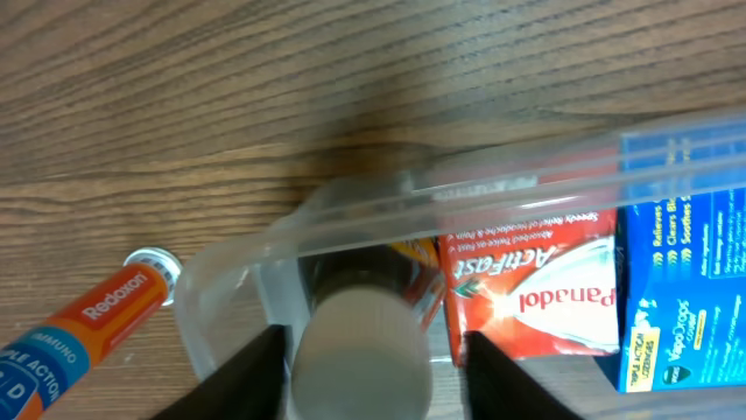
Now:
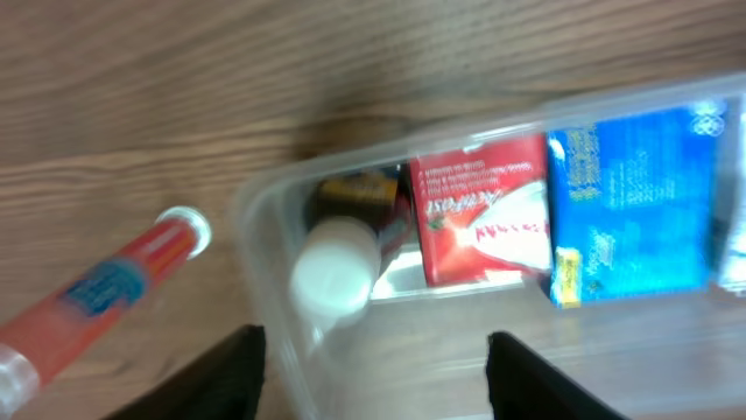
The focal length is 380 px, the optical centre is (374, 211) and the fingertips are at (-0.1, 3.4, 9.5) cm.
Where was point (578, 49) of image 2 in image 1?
[660, 61]
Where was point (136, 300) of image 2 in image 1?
[63, 392]
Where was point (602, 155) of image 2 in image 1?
[699, 206]
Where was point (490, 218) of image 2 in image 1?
[539, 283]
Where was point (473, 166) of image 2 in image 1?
[520, 219]
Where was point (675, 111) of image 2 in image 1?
out of view
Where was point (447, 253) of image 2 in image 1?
[480, 325]
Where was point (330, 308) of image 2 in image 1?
out of view
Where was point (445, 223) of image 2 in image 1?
[480, 289]
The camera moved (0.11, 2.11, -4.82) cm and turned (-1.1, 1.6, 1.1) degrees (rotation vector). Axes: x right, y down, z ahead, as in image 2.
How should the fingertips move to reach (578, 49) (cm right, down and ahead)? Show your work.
In image 1: (660, 61)
Lens distortion: small
Without the rotation = (660, 61) rotated by (1.1, -1.6, -1.1) degrees = (643, 50)
Shift in x = 643 − 578 = 65 px
Pixels from centre = 643 − 374 = 269 px
Depth = (focal length × move right − pixels from centre × move ahead) ÷ shift = (380 × 0.11 − 269 × (-4.82)) ÷ 65 = (41.8 − (-1296.58)) ÷ 65 = 1338.38 ÷ 65 = 20.6 cm
Right of the camera ≈ 11.2 cm
Down from the camera ≈ -8.9 cm
Offset = (right, down, depth) − fingertips = (11.2, -8.9, 20.6) − (-0.1, 3.4, 9.5) = (11.3, -12.3, 11.1) cm
Between the fingers? no
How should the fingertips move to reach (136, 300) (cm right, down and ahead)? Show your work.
In image 1: (63, 392)
Lens distortion: small
Without the rotation = (63, 392) rotated by (1.1, -1.6, -1.1) degrees = (51, 393)
Shift in y = 393 − 300 = 93 px
Pixels from centre = 393 − 211 = 182 px
Depth = (focal length × move down − pixels from centre × move ahead) ÷ shift = (380 × 2.11 − 182 × (-4.82)) ÷ 93 = (801.8 − (-877.24)) ÷ 93 = 1679.04 ÷ 93 = 18.1 cm
Right of the camera ≈ -11.5 cm
Down from the camera ≈ 4.3 cm
Offset = (right, down, depth) − fingertips = (-11.5, 4.3, 18.1) − (-0.1, 3.4, 9.5) = (-11.4, 0.9, 8.6) cm
Between the fingers? no
